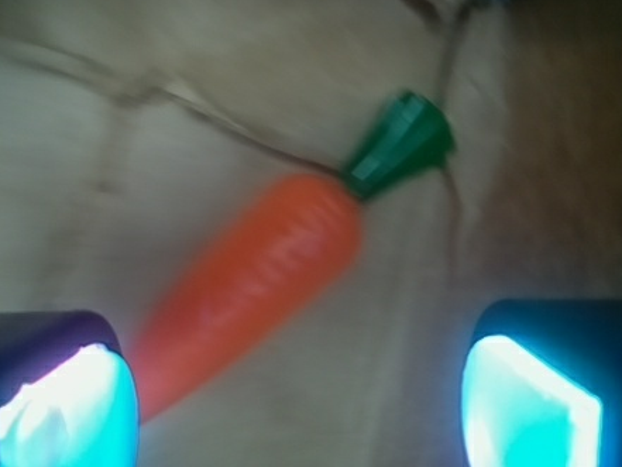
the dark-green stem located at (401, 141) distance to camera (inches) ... 5.0
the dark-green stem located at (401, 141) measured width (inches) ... 0.7
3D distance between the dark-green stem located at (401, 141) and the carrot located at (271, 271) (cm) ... 5.0
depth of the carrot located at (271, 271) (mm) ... 121
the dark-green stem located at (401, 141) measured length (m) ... 0.033
